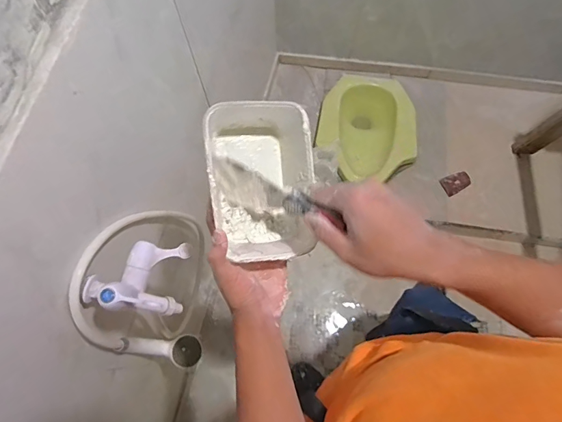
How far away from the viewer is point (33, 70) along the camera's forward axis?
43.4cm

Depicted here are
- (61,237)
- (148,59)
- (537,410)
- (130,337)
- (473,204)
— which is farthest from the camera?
(473,204)

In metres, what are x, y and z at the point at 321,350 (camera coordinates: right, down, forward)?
(0.136, 0.465, 1.367)

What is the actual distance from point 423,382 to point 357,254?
0.122 meters

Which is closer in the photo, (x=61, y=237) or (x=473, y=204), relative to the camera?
(x=61, y=237)

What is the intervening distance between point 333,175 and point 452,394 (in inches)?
44.22

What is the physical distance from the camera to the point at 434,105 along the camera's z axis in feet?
5.227

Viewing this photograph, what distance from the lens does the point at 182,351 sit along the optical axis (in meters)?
0.843

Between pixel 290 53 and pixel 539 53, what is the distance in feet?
2.806

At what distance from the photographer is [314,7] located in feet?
4.536

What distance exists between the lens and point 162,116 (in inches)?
28.41

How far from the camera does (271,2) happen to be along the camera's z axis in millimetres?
1384

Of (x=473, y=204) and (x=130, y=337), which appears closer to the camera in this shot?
(x=130, y=337)

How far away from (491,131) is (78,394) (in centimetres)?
154.6

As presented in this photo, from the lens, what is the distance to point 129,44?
1.960 ft

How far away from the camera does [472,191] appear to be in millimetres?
1482

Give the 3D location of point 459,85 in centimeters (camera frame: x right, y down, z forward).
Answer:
(68.4, -48.2, 157.2)

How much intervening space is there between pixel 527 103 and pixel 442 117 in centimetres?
29.5

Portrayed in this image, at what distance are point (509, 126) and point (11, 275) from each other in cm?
163.2

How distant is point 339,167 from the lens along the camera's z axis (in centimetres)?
144.0

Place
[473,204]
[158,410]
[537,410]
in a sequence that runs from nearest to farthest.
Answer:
[537,410]
[158,410]
[473,204]

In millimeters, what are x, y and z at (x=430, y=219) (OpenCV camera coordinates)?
(529, 30, 1448)

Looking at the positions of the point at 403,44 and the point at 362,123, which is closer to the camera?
the point at 403,44
